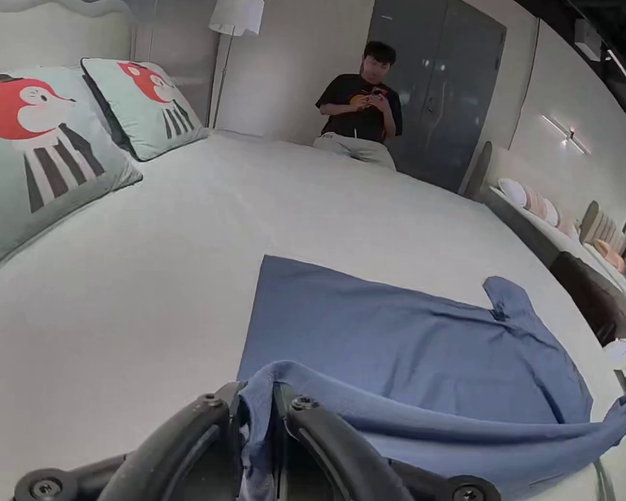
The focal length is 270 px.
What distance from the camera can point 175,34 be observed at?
1353 mm

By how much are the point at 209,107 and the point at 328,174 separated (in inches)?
80.56

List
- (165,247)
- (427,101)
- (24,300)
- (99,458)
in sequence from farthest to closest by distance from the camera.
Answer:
1. (427,101)
2. (165,247)
3. (24,300)
4. (99,458)

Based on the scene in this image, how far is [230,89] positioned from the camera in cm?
231.2

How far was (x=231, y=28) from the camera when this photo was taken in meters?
1.540

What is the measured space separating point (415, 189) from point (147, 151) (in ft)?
3.171

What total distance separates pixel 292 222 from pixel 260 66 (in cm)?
243.5

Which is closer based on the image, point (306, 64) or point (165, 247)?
point (165, 247)

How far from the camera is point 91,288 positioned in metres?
0.261

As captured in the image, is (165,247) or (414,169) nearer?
(165,247)

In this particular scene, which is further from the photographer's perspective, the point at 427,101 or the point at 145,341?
the point at 427,101

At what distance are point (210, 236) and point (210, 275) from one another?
3.99 inches

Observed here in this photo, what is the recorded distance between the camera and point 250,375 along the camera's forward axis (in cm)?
24.6

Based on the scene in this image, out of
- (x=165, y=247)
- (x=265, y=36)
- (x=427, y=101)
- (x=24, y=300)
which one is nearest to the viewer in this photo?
(x=24, y=300)

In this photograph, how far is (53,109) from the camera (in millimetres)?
314

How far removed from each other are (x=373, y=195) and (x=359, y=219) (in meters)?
0.222

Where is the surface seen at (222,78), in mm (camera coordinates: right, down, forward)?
(-796, -1705, 2252)

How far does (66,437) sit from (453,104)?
334.7 centimetres

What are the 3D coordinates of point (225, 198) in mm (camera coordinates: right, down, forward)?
(-181, -112, 553)

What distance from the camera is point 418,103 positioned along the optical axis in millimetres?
2475

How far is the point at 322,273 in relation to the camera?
413mm

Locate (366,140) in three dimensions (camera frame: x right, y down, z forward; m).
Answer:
(0.326, -0.630, 1.510)

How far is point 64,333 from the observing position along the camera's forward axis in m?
0.200
